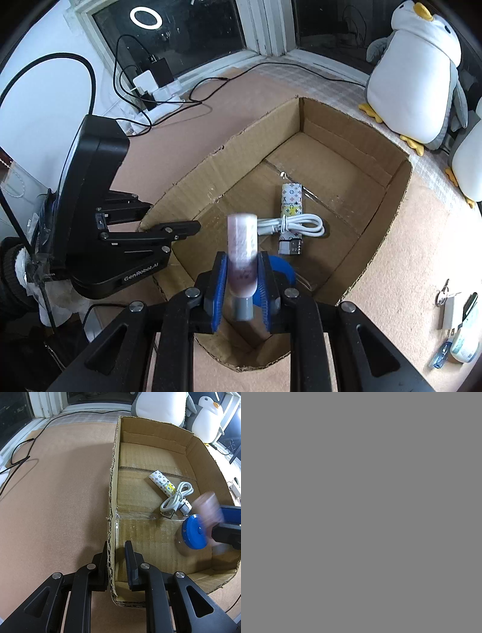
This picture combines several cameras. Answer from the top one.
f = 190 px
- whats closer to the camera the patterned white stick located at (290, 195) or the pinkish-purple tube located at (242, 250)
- The pinkish-purple tube
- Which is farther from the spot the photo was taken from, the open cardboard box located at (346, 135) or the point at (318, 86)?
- The point at (318, 86)
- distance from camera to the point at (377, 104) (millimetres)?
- 224 mm
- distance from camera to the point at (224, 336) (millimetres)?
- 139 mm
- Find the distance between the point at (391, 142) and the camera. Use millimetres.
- 145 mm
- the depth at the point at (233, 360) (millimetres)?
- 105 mm
